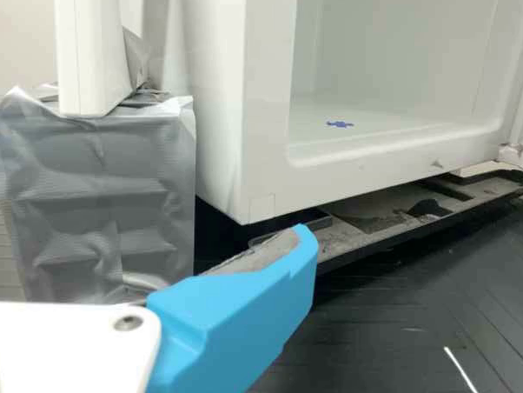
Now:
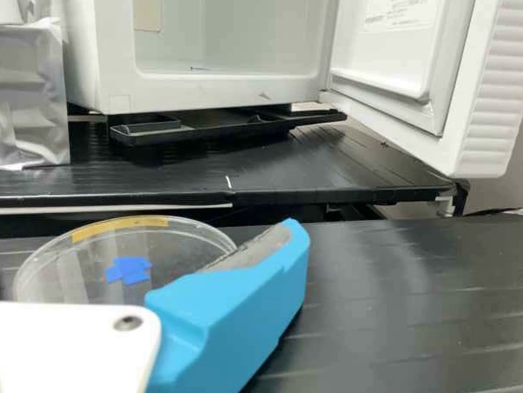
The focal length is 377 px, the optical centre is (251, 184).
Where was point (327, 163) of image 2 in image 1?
out of view
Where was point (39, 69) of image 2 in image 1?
[161, 174]
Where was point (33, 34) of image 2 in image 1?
[156, 126]
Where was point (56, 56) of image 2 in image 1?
[186, 154]
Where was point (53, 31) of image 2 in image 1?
[184, 120]
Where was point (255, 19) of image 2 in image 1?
[399, 46]
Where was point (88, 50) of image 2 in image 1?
[223, 134]
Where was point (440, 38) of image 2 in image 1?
out of view
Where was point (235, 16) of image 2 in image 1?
[366, 41]
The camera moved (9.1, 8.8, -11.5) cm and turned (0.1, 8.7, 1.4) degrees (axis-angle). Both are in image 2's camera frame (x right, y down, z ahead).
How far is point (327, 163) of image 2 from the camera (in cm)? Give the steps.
In image 1: out of view, so can't triangulate
Estimated depth ≈ 37.1 cm
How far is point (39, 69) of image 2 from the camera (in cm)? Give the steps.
In image 1: (161, 174)
Lens distortion: small
Corrected for the turn = (161, 174) rotated by (-0.1, -8.7, -1.4) degrees = (97, 177)
Disparity in y = 177 - 69 = 108 px
Pixels from centre = 177 - 184 = -7 px
Depth = (focal length · move down - pixels from centre · move ahead) / disparity = (377 · 8.8 - (-7) · (-11.5)) / 108 = (3317.6 - 80.5) / 108 = 3237.1 / 108 = 30.0 cm
